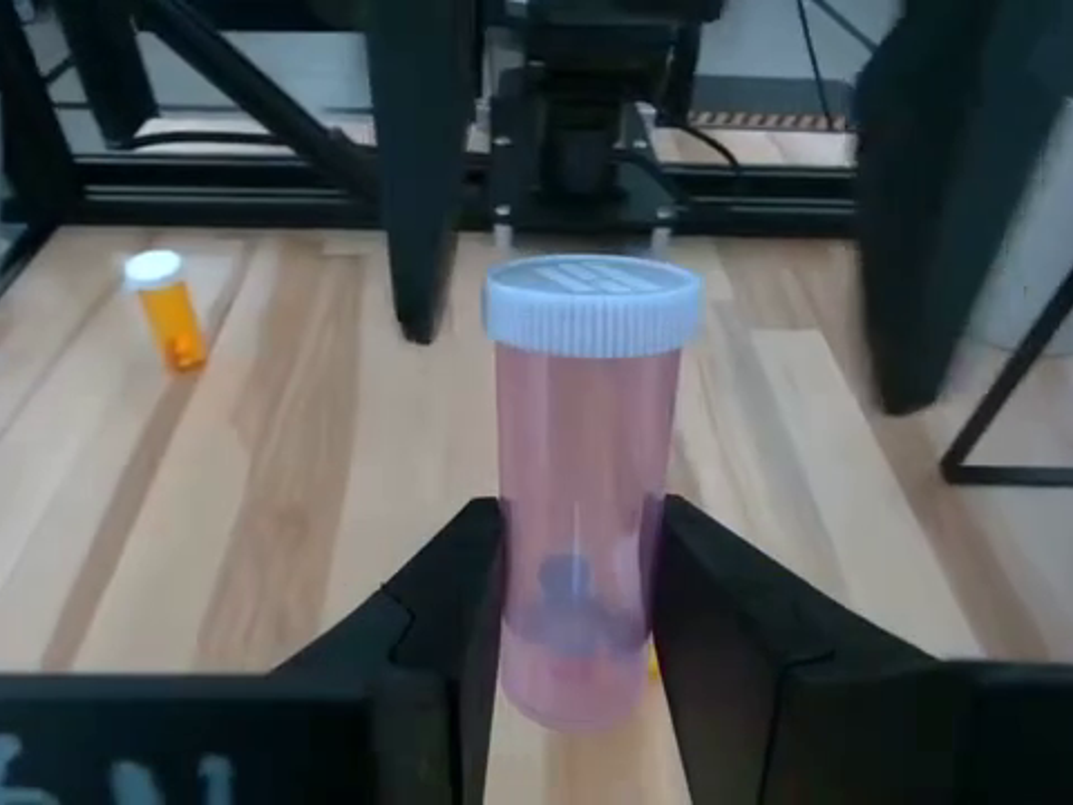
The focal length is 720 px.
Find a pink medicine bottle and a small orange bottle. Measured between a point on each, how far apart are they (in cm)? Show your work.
Pink medicine bottle: pixel (589, 314), depth ~ 7.9 cm
Small orange bottle: pixel (157, 267), depth ~ 35.9 cm
Offset in the image plane ~ 18.9 cm
Depth offset = 35.9 - 7.9 = 28.0 cm
Total distance = sqrt(offset in the image plane**2 + depth offset**2) = sqrt(18.9**2 + 28.0**2) = 33.8 cm
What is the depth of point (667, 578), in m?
0.090
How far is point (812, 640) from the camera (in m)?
0.063
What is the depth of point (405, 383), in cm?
39.1
